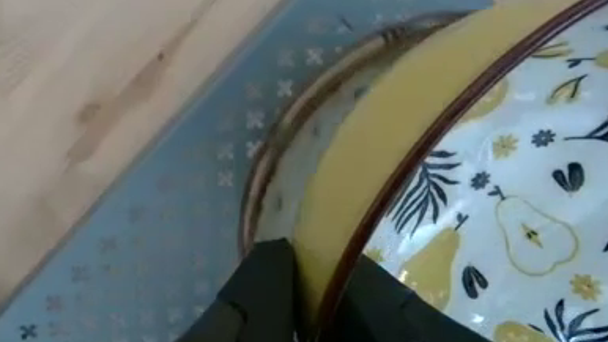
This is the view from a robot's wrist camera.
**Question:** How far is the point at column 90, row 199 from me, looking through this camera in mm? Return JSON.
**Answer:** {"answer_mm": 331}

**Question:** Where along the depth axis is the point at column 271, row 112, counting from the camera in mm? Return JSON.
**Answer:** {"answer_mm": 207}

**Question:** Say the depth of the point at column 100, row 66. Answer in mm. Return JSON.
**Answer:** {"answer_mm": 306}

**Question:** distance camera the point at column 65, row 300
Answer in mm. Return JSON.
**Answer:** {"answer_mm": 204}

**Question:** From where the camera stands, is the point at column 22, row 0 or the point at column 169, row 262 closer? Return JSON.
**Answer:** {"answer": "point at column 169, row 262"}

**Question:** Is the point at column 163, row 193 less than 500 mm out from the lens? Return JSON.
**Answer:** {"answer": true}

